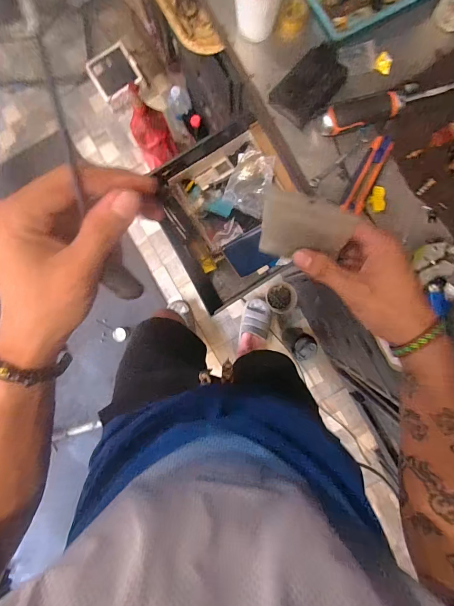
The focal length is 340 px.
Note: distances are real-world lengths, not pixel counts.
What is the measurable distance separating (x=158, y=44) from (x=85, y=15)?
34.3cm

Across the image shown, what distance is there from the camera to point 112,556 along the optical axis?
233mm

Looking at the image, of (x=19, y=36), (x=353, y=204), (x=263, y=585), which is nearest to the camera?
(x=263, y=585)

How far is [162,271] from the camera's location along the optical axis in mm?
1453

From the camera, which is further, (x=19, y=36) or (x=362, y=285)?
(x=19, y=36)

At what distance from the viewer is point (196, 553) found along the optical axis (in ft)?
0.766

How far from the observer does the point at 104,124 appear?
1453 mm

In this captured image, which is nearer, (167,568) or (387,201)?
(167,568)

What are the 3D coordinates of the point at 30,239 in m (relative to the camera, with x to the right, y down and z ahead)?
(-0.118, -0.038, 0.206)

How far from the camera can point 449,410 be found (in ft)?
0.930

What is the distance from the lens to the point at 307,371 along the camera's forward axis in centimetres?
142.8

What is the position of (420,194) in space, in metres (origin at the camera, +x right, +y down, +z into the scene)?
(0.283, -0.159, 0.504)

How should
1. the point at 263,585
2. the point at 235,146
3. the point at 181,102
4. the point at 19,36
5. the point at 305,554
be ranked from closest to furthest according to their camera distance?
the point at 263,585 → the point at 305,554 → the point at 235,146 → the point at 181,102 → the point at 19,36

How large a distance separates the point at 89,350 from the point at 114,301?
0.227 m

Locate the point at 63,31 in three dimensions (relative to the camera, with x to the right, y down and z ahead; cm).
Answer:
(-63.9, -106.5, 134.8)

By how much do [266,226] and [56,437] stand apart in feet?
4.889

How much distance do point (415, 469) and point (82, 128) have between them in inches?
63.93

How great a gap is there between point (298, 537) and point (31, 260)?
0.866 ft

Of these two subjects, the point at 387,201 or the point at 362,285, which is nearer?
the point at 362,285

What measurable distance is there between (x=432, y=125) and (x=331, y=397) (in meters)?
1.157

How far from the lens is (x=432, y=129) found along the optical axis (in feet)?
1.636

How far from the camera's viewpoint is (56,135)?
1490 millimetres

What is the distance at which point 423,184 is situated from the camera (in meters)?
0.501
